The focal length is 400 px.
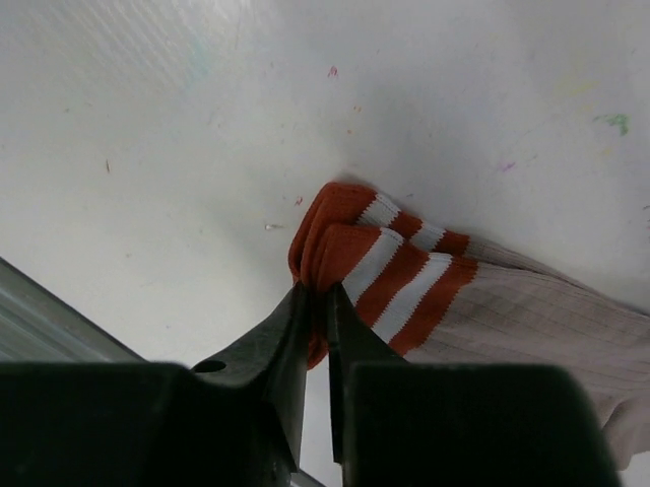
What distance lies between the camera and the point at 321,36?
10.2cm

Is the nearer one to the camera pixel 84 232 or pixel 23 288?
pixel 84 232

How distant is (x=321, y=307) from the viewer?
146mm

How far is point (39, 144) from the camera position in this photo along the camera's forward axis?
5.09 inches

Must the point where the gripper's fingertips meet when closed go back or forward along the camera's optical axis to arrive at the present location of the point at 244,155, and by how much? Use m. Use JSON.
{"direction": "back", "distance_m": 0.025}

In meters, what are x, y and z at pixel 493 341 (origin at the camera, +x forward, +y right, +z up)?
(0.160, 0.064, -0.040)

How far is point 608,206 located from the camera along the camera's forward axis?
0.403ft

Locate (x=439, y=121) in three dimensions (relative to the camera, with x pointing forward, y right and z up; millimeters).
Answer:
(112, 30, 34)

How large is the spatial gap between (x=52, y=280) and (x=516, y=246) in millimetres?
186

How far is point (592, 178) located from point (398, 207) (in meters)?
0.058

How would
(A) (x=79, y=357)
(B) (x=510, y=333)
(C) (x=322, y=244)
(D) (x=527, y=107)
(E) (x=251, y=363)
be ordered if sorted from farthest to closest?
(A) (x=79, y=357), (B) (x=510, y=333), (C) (x=322, y=244), (D) (x=527, y=107), (E) (x=251, y=363)

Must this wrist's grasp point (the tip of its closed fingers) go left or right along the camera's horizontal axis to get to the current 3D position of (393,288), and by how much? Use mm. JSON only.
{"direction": "right", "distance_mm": 28}

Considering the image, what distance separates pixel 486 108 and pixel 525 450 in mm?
99

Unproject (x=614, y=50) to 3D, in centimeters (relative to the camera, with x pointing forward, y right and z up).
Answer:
(9.7, 6.9, 4.7)

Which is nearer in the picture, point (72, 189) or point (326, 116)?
point (326, 116)

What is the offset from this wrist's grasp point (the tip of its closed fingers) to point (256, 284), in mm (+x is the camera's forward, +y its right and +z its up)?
(9, -25, 1)

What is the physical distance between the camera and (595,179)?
0.387 ft

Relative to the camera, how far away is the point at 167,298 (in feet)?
0.553

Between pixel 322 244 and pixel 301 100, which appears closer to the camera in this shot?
pixel 301 100

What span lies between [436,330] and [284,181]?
8.3cm

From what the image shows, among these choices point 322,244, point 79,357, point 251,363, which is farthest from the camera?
point 79,357

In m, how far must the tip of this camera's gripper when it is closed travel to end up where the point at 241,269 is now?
0.032

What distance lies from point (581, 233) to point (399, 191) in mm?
62

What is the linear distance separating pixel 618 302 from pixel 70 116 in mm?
198

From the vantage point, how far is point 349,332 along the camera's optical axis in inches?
3.74

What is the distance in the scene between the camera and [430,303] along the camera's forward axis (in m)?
0.151

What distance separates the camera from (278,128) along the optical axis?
118 mm
